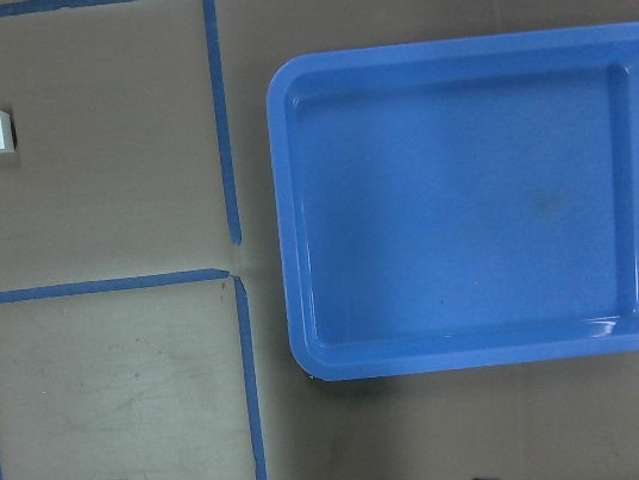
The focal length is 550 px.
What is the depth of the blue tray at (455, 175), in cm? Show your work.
True size: about 26.2 cm
Edges: (450, 41), (481, 365)
Size in the image = sqrt((481 - 450)^2 + (365 - 41)^2) = 325 px
Distance from the camera = focal length * true size / size in the image = 550 * 26.2 / 325 = 44.3 cm
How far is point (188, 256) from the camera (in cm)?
48.4
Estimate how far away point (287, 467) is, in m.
0.502
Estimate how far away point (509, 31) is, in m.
0.464
